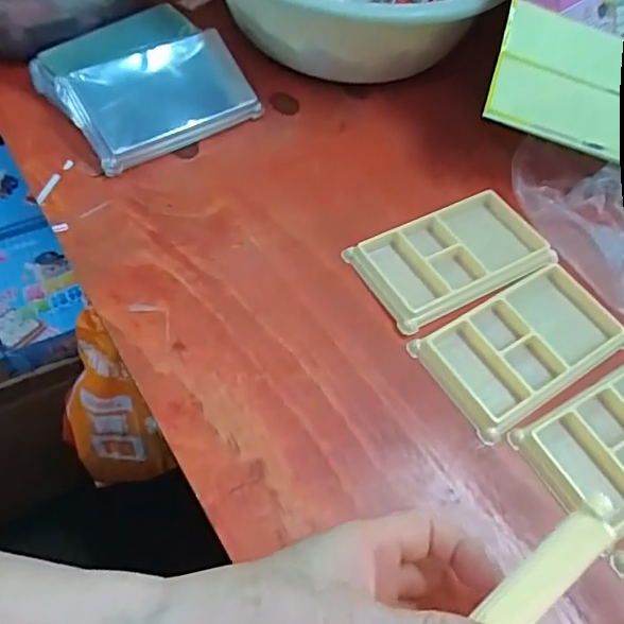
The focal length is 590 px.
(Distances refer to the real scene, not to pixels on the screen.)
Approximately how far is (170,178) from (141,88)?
69mm

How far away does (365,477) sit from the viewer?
1.125 feet

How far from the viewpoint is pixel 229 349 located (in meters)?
0.381

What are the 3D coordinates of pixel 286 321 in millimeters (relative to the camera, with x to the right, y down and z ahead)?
(-17, 6, 394)

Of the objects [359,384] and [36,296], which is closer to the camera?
[359,384]

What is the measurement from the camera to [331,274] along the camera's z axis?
42.3 cm

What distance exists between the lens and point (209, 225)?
43.0cm

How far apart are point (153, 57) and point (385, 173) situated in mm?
204

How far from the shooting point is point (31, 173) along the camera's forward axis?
0.457m

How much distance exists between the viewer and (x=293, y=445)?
1.141 feet

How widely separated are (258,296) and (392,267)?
101 millimetres

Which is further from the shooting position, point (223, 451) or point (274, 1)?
point (274, 1)

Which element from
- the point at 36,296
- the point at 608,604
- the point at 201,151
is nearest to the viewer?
the point at 608,604

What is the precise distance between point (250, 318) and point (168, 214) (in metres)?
0.106

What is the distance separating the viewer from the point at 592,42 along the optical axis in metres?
0.439

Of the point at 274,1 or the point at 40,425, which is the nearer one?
the point at 274,1

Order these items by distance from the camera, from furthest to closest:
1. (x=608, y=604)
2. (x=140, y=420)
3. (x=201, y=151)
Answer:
(x=140, y=420), (x=201, y=151), (x=608, y=604)

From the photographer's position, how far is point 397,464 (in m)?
0.351

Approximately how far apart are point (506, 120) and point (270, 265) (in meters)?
0.201

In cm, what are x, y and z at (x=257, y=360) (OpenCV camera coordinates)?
(-3.5, 3.1, 37.8)

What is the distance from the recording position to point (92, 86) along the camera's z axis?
0.437 meters

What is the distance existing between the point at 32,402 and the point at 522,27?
625mm

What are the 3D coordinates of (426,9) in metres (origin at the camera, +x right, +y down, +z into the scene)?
(0.084, -0.224, 0.439)
